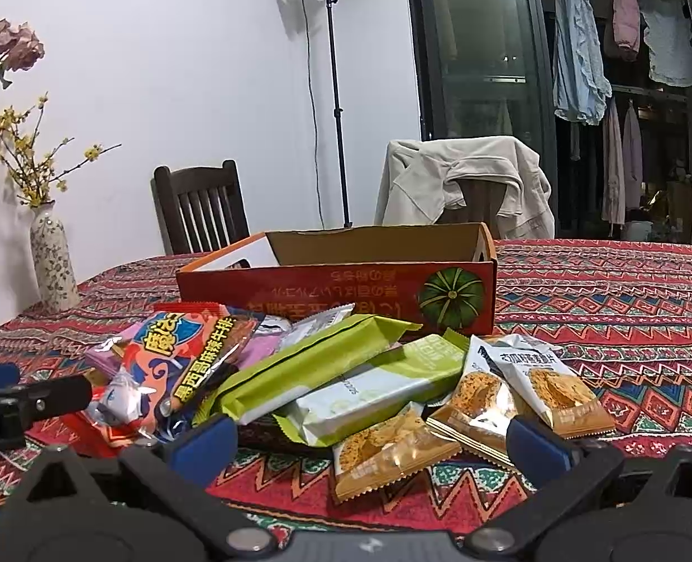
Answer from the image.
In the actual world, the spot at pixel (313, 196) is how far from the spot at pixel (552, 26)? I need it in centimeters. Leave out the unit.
202.6
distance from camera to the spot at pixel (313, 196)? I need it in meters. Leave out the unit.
1.985
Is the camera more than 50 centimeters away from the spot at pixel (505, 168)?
yes
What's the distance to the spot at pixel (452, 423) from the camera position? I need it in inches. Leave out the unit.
8.3
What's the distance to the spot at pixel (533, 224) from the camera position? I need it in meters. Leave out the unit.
1.201
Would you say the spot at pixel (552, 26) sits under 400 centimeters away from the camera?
yes
